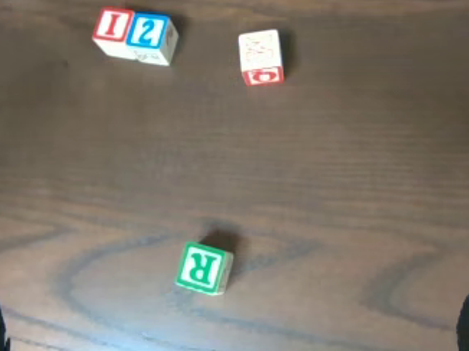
To reach the green-edged cube at pixel (205, 269), the red-edged block at pixel (115, 19) would have to move horizontally in the image, toward the right.
the on-screen vertical direction for getting the red-edged block at pixel (115, 19) to the green-edged cube at pixel (205, 269) is down
